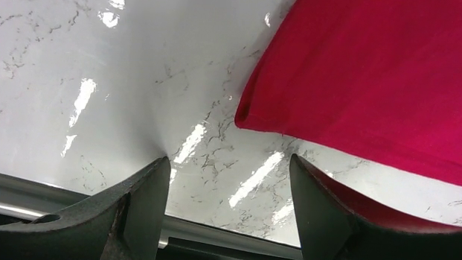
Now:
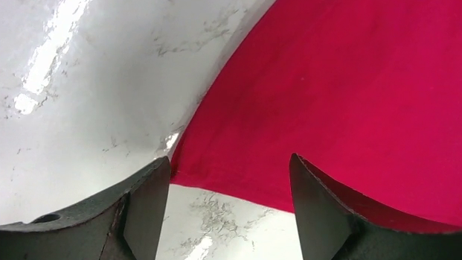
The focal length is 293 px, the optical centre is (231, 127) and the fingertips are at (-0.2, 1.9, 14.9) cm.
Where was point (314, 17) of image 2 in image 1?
out of view
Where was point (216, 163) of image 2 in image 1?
[300, 105]
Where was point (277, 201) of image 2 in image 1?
[378, 153]
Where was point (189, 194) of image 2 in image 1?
[263, 139]
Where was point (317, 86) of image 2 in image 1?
out of view
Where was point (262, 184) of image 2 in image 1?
[360, 131]
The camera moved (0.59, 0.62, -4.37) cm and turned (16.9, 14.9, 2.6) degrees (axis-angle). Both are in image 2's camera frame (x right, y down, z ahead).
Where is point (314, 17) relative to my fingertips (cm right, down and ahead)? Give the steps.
Same point in image 1: out of view, so can't triangulate
Depth by eye ~ 14.9 cm
Right of the camera = (x - centre x) * depth / focal length = (314 - 231) * 14.9 / 293 = 4.2 cm
Down from the camera = (y - centre y) * depth / focal length = (17 - 127) * 14.9 / 293 = -5.6 cm
Offset = (right, down, depth) - fingertips = (4.2, -5.6, 14.9) - (-0.2, 1.9, 14.9) = (4.4, -7.5, 0.0) cm
Would closing now pinch that exact spot? no
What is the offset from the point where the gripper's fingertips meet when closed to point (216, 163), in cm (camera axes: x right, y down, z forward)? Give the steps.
Same point in image 1: (300, 105)
Lens distortion: small
Corrected for the turn = (300, 105) rotated by (-16.9, -14.9, -2.6) degrees = (224, 191)
Disparity in y = 191 - 163 = 28 px
Pixels from centre = 191 - 127 = 64 px
Depth = (focal length * move down - pixels from centre * move ahead) / disparity = (293 * 0.62 - 64 * (-4.37)) / 28 = (181.66 - (-279.68)) / 28 = 461.34 / 28 = 16.5 cm
Right of the camera = (x - centre x) * depth / focal length = (216 - 231) * 16.5 / 293 = -0.8 cm
Down from the camera = (y - centre y) * depth / focal length = (163 - 127) * 16.5 / 293 = 2.0 cm
Offset = (right, down, depth) - fingertips = (-0.8, 2.0, 16.5) - (-0.2, 1.9, 14.9) = (-0.6, 0.1, 1.6) cm
Would closing now pinch that exact spot? maybe
